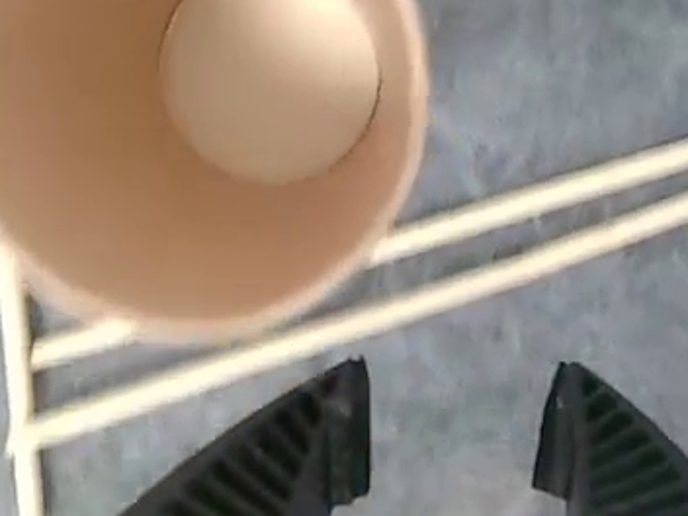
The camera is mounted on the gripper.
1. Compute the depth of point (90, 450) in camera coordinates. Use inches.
about 9.4 in
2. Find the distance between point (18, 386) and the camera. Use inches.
about 9.3 in
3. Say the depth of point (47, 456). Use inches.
about 9.4 in
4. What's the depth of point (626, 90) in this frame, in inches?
about 8.4 in
